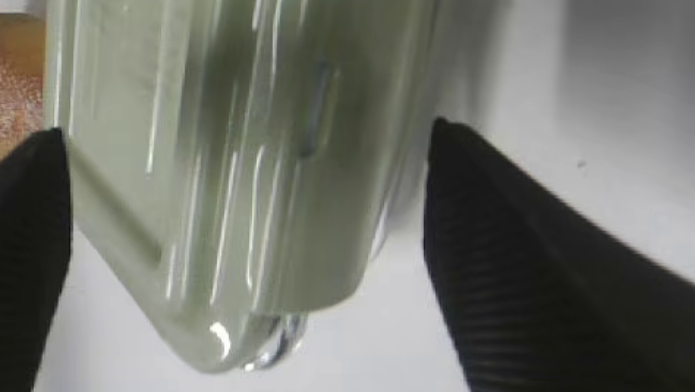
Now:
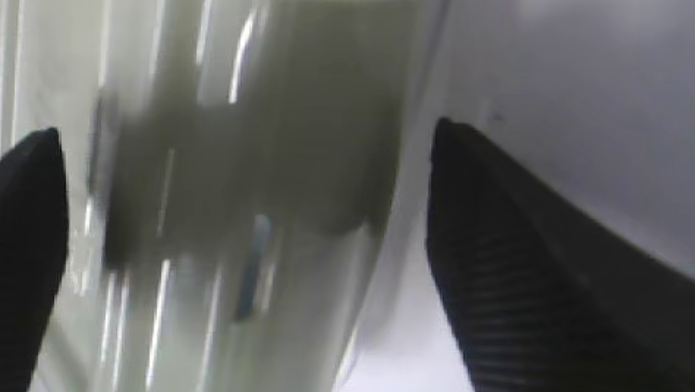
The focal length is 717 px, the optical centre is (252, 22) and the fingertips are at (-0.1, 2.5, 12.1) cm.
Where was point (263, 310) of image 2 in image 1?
[323, 145]
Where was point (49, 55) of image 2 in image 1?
out of view
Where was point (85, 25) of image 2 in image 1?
out of view
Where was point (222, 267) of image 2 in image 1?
[290, 110]
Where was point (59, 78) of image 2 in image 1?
out of view
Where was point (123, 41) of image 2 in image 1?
out of view
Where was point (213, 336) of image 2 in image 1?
[280, 176]
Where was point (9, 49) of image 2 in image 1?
out of view
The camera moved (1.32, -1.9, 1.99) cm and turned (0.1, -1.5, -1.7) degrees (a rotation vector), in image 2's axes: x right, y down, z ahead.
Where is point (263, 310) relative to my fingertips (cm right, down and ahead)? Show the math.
In image 1: (323, 145)
Lens distortion: small
Corrected for the turn = (323, 145) rotated by (-0.1, 1.5, 1.7) degrees = (338, 149)
Shift in y = 149 - 310 = -161 px
Pixels from centre = 149 - 22 = 127 px
Depth = (focal length × move down - pixels from centre × move ahead) / shift = (717 × (-1.9) - 127 × 1.99) / (-161) = (-1362.3 - 252.73) / (-161) = -1615.03 / (-161) = 10.0 cm
Right of the camera = (x - centre x) × depth / focal length = (263 - 252) × 10.0 / 717 = 0.2 cm
Down from the camera = (y - centre y) × depth / focal length = (310 - 22) × 10.0 / 717 = 4.0 cm
Offset = (right, down, depth) - fingertips = (0.2, 4.0, 10.0) - (-0.1, 2.5, 12.1) = (0.3, 1.5, -2.1) cm
Is that point where the fingertips would close? maybe
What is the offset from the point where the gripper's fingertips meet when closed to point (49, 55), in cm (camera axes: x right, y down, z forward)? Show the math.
In image 1: out of view, so can't triangulate
Depth by eye ≈ 13.8 cm
Right of the camera = (x - centre x) × depth / focal length = (49 - 252) × 13.8 / 717 = -3.9 cm
Down from the camera = (y - centre y) × depth / focal length = (55 - 22) × 13.8 / 717 = 0.6 cm
Offset = (right, down, depth) - fingertips = (-3.9, 0.6, 13.8) - (-0.1, 2.5, 12.1) = (-3.8, -1.9, 1.7) cm
Is that point where the fingertips would close? no
